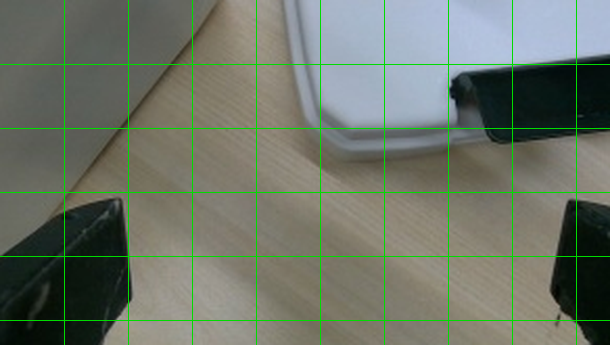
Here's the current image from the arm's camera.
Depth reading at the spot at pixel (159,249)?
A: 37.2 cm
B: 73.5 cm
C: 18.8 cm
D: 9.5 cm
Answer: C
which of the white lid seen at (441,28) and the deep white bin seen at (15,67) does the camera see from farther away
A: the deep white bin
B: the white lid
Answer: B
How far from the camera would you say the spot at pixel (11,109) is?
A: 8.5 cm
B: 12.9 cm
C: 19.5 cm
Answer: B
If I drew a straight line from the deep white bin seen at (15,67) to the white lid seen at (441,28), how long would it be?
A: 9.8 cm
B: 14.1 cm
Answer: B
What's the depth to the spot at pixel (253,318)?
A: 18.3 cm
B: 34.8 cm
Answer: A
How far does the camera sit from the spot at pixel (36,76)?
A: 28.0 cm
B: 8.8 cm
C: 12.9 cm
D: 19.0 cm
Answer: C
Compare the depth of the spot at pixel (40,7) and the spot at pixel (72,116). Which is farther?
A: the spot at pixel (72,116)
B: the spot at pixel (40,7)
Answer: A
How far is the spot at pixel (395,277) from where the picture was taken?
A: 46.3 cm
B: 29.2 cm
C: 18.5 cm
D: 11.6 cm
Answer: C
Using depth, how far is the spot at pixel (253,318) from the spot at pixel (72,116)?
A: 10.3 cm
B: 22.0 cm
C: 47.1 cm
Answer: A
